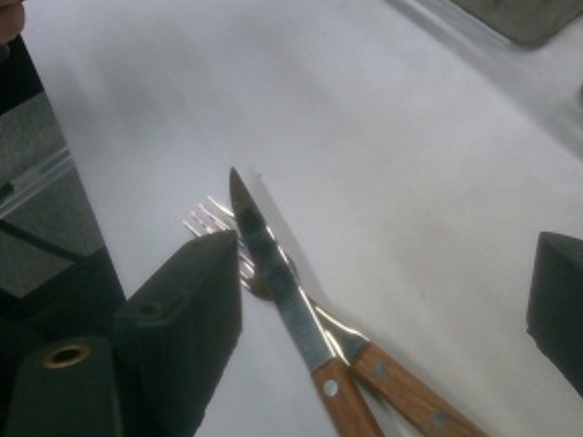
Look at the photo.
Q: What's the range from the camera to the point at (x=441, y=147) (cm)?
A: 20.7 cm
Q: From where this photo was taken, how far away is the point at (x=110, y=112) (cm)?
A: 29.6 cm
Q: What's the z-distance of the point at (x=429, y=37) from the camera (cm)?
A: 23.8 cm
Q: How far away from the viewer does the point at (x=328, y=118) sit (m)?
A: 0.237 m
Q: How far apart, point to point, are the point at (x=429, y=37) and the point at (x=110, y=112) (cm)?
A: 20.1 cm
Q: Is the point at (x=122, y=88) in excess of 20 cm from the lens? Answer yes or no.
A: yes
